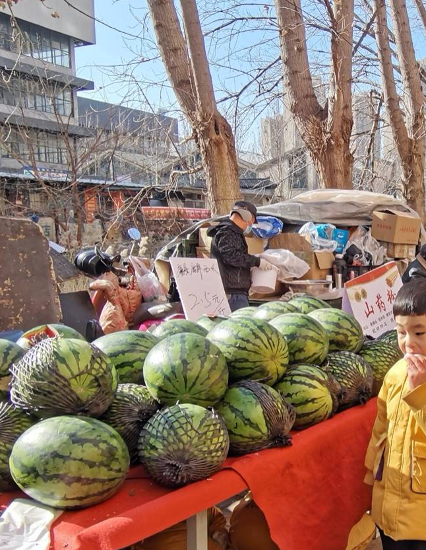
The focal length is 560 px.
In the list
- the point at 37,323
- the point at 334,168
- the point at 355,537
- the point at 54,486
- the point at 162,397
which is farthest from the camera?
the point at 334,168

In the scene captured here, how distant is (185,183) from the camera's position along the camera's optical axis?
19.3 metres

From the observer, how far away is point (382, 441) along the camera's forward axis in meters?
2.43

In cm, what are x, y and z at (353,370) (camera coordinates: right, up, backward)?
(76, -52, -298)

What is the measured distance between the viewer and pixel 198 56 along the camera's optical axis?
7.64 metres

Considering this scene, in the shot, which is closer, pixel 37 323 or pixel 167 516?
pixel 167 516

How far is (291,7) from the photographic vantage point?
8.21 m

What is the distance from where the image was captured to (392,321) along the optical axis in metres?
4.12

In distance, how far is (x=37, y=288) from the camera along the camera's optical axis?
4.72 m

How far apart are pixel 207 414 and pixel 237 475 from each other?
0.27 meters

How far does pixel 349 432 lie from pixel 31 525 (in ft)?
5.20

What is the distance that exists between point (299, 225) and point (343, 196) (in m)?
0.81

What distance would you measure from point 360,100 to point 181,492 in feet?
57.0

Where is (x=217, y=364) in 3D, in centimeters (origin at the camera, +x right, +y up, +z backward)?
(2, -38, -240)

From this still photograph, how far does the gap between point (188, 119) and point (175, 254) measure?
191 cm

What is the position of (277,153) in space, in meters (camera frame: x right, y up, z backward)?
(2.03, 3.73, -17.70)

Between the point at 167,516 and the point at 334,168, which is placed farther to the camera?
the point at 334,168

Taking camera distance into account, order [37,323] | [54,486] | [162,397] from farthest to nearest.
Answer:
[37,323] → [162,397] → [54,486]

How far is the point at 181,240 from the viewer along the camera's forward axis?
6.83 metres

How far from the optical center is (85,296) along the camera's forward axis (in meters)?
6.01

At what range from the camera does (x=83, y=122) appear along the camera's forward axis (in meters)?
28.5

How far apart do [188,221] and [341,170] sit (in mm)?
14862
